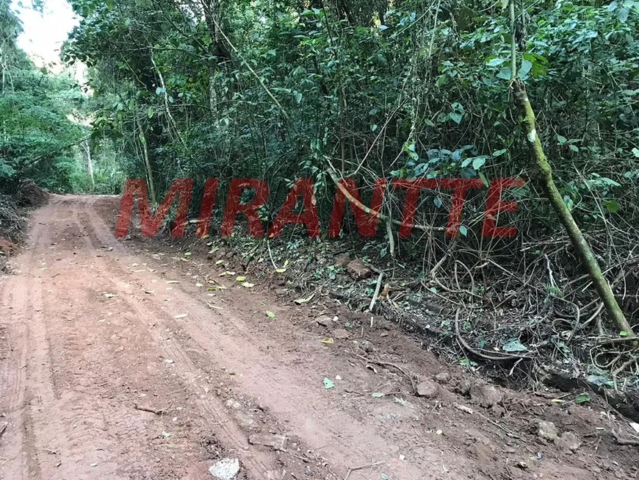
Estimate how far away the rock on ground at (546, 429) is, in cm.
238.9
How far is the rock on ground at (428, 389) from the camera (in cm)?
284.2
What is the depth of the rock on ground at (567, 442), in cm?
232.6
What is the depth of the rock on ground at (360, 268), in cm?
457.4
